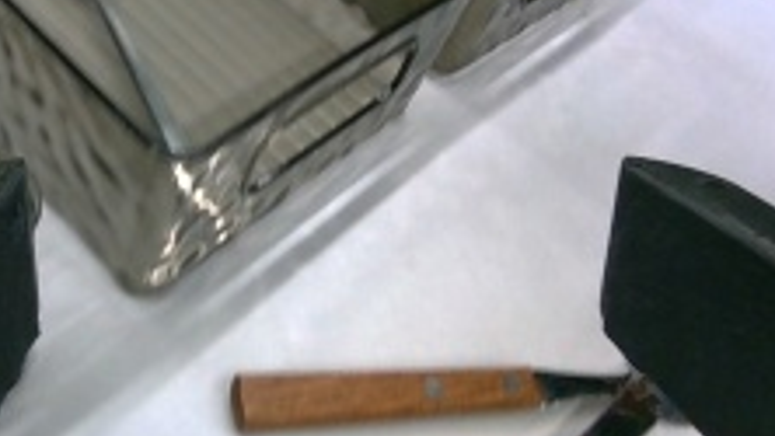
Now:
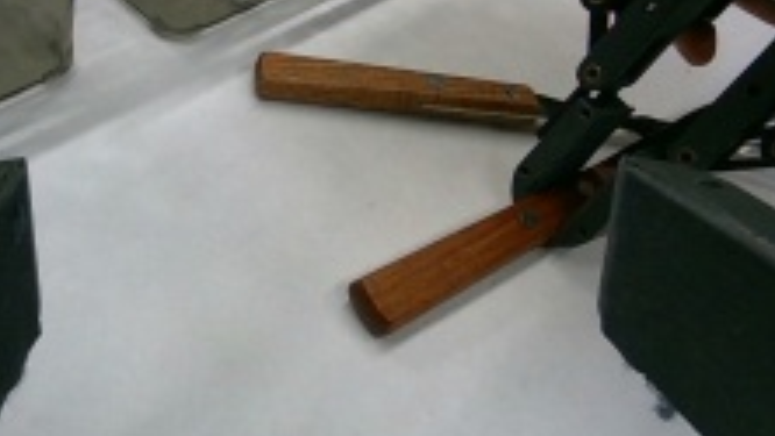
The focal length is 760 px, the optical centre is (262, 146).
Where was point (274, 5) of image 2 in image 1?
[253, 232]
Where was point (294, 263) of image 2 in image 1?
out of view
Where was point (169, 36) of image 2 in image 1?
[137, 293]
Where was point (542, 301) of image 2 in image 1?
out of view
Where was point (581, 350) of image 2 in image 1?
out of view
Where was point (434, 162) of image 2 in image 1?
out of view
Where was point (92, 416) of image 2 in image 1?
out of view
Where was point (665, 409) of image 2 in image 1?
out of view
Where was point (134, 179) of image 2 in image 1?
out of view
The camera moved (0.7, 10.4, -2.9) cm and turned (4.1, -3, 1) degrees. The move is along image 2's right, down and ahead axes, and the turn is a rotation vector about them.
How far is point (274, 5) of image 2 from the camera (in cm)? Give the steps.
In image 1: (253, 232)
Lens distortion: small
With the camera's turn undone = (253, 232) rotated by (-4.1, 3, -1) degrees = (295, 288)
Parallax in y = 288 - 5 = 283 px
Pixels from centre = 288 - 146 = 142 px
Depth = (focal length * move down - pixels from centre * move ahead) / parallax = (760 * 10.4 - 142 * (-2.9)) / 283 = (7904 - (-411.8)) / 283 = 8315.8 / 283 = 29.4 cm
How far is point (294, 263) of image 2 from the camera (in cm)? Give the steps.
In image 1: out of view, so can't triangulate
Depth by eye ~ 21.4 cm
